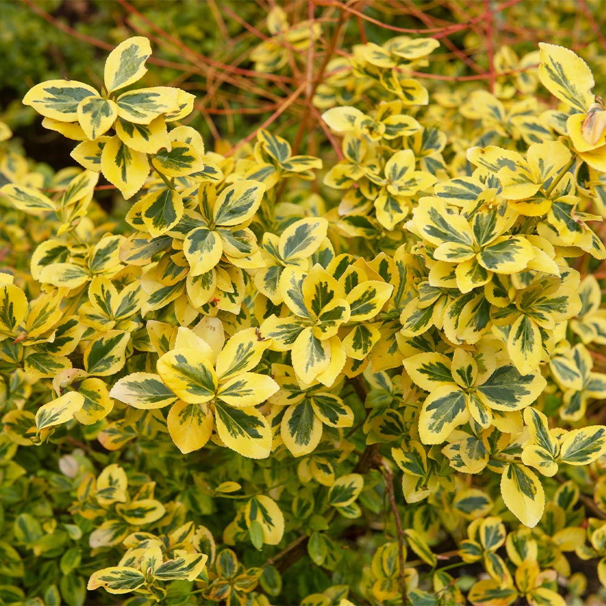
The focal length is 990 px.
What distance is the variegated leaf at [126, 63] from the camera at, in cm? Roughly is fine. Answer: Depth: 42 cm.
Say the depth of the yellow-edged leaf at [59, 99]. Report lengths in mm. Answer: About 422 mm.
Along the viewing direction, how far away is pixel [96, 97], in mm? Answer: Pixel [96, 97] sits about 421 mm away.
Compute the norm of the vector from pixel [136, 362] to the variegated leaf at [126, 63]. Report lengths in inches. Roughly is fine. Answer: That's roughly 6 in.
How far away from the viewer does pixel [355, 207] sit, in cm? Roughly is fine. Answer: Roughly 56 cm.
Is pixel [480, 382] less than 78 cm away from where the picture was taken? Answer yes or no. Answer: Yes
